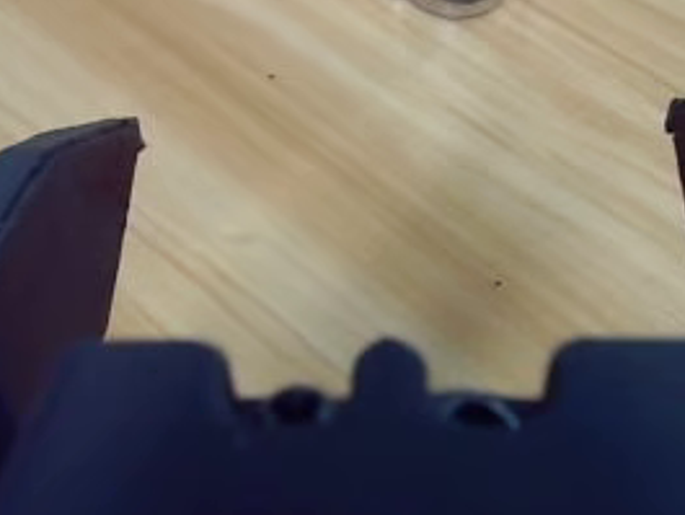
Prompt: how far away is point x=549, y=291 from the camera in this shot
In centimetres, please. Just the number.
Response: 35.7

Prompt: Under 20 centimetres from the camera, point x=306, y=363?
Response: no

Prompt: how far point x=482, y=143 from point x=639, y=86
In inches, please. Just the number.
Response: 3.6

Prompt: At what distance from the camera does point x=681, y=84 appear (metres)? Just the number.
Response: 0.388

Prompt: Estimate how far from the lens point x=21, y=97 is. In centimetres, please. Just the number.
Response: 40.5

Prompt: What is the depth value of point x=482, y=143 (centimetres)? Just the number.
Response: 38.4

